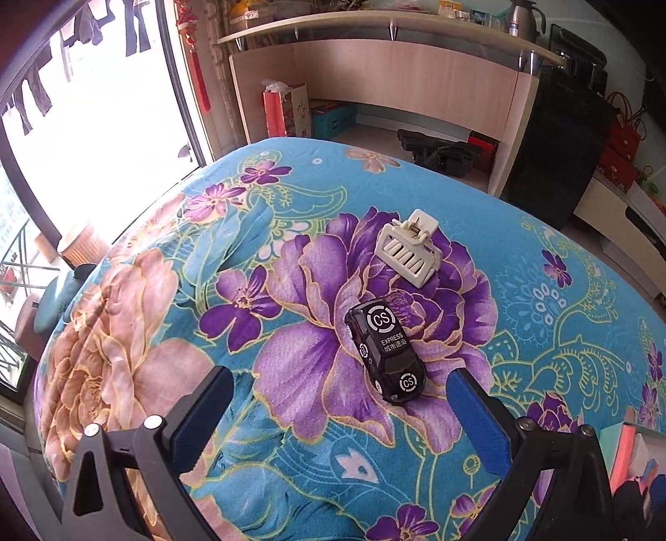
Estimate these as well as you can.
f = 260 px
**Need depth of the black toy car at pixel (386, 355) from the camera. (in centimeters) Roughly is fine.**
15cm

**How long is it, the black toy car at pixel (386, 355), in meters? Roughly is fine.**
0.07m

